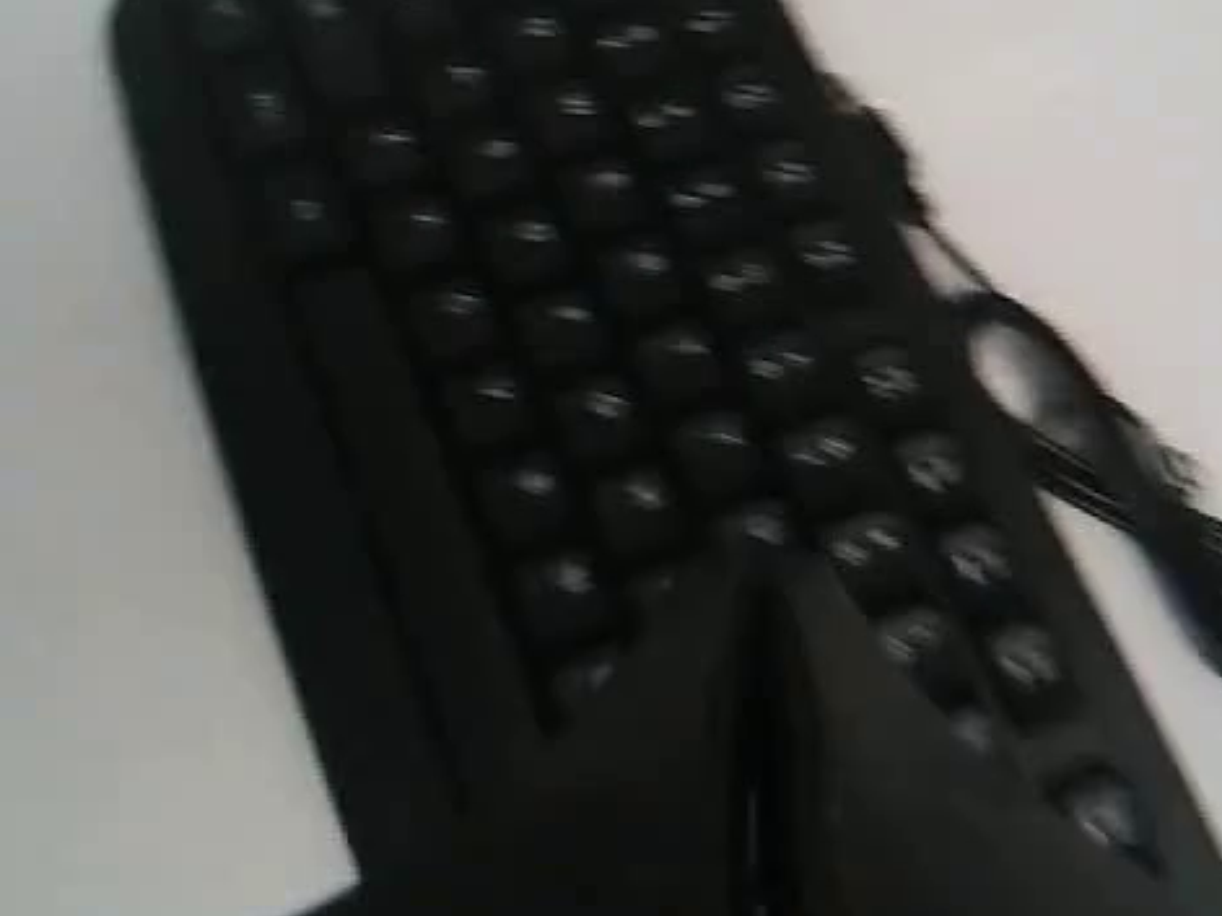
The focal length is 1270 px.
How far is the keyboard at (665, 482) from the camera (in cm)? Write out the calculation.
Physical span ≈ 14.2 cm
Opposite edges: (289, 662), (961, 341)
Span in pixels = √((961 - 289)² + (662 - 341)²) = 745 px
Depth = focal length · physical span / span in pixels = 1270 · 14.2 / 745 = 24.2 cm
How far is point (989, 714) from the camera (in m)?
0.24
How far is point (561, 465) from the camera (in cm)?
24.3
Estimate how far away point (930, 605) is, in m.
0.24
